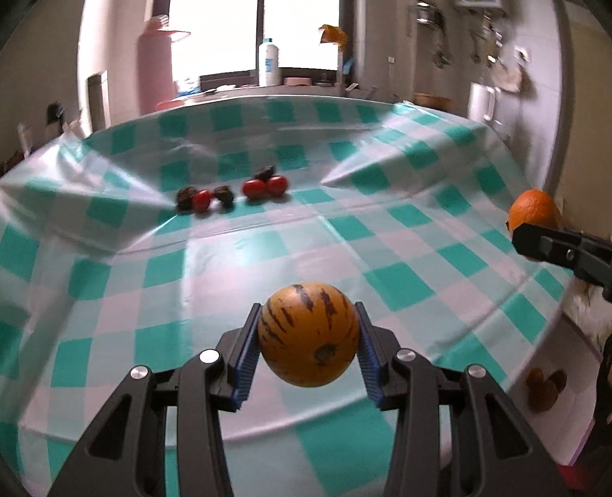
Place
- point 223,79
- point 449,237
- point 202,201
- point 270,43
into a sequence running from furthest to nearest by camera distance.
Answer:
1. point 223,79
2. point 270,43
3. point 202,201
4. point 449,237

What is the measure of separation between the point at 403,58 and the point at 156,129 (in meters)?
1.30

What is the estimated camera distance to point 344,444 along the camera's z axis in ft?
0.38

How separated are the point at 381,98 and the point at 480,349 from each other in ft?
4.21

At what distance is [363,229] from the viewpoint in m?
0.32

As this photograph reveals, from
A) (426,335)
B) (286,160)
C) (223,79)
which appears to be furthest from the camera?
(223,79)

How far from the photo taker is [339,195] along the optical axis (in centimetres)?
40.4

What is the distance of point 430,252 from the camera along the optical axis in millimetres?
276

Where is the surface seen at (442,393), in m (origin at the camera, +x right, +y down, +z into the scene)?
(0.044, 0.047, 0.060)

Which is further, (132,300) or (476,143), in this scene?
(476,143)

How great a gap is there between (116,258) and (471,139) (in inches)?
25.35

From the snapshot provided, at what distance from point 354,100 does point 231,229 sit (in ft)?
1.52

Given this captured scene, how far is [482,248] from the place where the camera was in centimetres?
28.4

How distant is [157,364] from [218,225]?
0.696 feet

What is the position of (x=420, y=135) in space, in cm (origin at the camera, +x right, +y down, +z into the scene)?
(23.8, -23.7, 43.1)

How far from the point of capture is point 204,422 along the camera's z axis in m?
0.05

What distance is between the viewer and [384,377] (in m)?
0.07

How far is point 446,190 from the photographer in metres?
0.39

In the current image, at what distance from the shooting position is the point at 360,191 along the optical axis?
16.42 inches

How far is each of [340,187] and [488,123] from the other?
1.01m

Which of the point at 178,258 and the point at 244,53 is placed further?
the point at 244,53

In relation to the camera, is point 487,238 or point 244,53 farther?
point 244,53

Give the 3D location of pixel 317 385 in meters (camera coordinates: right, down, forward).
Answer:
(0.005, 0.059, 0.095)
